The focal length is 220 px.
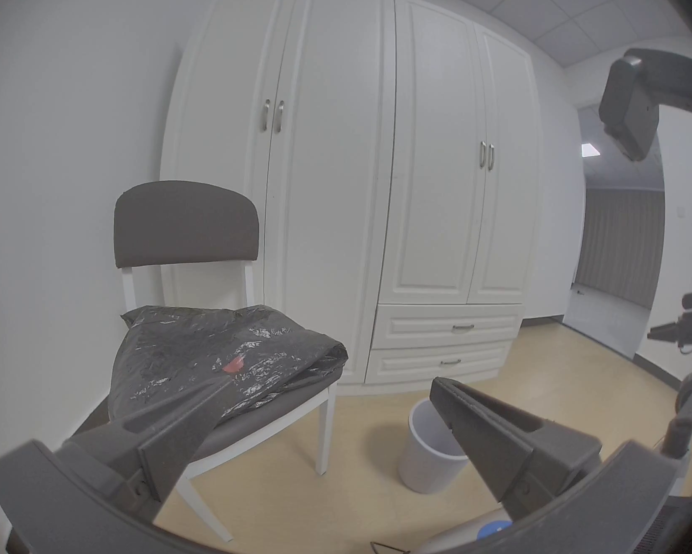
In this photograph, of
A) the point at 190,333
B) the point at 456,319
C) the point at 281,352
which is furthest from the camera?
the point at 456,319

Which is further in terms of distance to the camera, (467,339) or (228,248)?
(467,339)

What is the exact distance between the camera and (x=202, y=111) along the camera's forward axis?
51.4cm

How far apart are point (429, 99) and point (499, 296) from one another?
2.816 feet

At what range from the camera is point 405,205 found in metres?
0.707

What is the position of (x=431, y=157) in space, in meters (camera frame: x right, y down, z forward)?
(0.303, -0.415, 0.678)

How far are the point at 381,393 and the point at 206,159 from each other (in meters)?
1.143

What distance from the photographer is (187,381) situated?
0.241m

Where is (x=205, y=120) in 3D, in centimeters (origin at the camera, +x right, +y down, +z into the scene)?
(-45.2, -51.7, 52.6)

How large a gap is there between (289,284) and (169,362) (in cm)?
46.2

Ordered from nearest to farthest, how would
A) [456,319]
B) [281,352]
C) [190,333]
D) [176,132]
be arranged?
[281,352] < [190,333] < [176,132] < [456,319]

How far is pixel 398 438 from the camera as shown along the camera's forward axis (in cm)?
68.1

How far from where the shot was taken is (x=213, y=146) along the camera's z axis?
0.556m

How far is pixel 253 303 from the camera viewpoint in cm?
64.4

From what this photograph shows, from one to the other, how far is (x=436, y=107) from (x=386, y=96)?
0.633 ft

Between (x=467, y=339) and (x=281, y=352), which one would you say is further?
(x=467, y=339)

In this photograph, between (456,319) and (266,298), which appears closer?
(266,298)

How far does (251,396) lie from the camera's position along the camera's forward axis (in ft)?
0.824

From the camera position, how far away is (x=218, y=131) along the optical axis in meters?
0.545

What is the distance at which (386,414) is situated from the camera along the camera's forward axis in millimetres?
797

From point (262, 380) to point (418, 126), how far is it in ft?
2.791

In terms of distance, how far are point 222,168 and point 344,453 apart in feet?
3.336

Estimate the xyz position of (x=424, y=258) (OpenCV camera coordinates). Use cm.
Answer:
(28.4, -6.4, 76.7)
